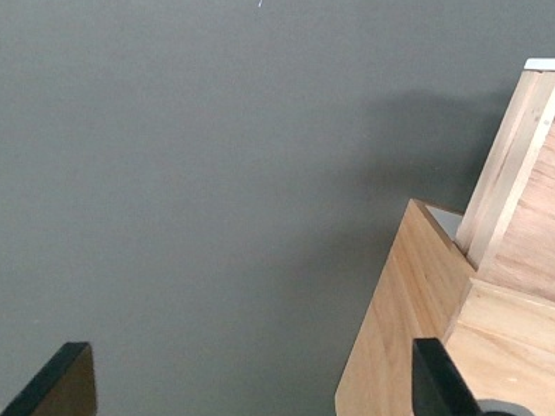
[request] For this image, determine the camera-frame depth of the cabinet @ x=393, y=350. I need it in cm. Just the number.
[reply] 50
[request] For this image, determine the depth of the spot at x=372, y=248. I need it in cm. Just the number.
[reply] 60
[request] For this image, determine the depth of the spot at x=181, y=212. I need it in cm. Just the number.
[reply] 59
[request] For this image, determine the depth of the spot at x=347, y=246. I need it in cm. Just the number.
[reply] 60
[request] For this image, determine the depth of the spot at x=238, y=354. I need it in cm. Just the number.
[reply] 65
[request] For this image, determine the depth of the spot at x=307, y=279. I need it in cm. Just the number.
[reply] 61
